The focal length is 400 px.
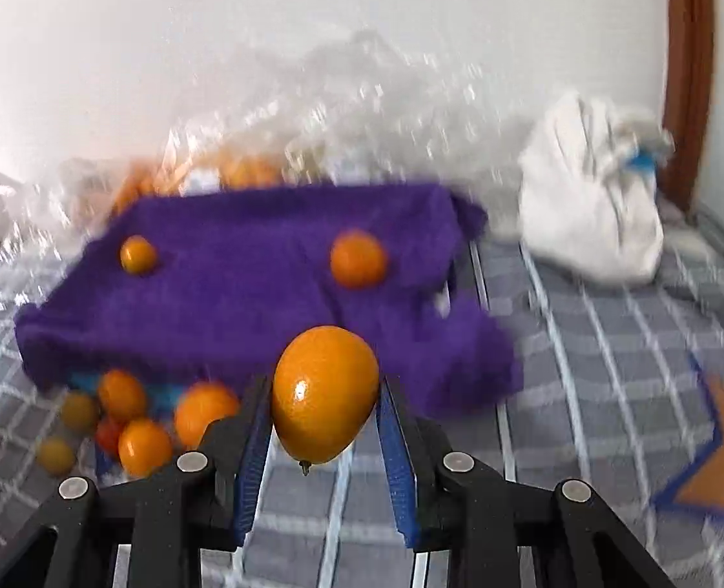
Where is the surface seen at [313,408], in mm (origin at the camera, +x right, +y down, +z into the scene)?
(-12, 30, 101)

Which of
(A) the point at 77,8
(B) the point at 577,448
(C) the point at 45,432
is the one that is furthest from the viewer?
(A) the point at 77,8

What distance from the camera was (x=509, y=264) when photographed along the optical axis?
11.76 inches

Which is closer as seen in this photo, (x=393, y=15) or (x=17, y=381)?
(x=17, y=381)

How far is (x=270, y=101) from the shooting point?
1.406 feet

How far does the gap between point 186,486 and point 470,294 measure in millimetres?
247

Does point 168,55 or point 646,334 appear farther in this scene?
point 168,55

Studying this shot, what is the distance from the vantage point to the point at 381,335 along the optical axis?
0.253 metres

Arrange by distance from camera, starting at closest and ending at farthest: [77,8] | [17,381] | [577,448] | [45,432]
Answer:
[577,448] < [45,432] < [17,381] < [77,8]

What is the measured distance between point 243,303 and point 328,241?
94 mm

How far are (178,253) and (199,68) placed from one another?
272 mm

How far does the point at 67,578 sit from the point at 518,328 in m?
0.262

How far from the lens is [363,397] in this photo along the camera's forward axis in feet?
0.351

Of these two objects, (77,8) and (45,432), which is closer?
(45,432)

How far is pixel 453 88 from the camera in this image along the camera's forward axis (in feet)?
1.261

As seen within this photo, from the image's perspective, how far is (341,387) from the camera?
0.104 meters

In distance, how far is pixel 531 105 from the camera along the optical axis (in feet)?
1.424

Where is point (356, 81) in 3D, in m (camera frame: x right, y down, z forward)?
(-0.002, -0.242, 0.409)

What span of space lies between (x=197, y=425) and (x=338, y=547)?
3.76 inches

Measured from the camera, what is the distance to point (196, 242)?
362mm

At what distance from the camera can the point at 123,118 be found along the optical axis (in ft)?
1.543

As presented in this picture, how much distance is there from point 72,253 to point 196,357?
290 mm

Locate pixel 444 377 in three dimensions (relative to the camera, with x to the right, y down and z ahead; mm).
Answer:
(42, 43, 199)
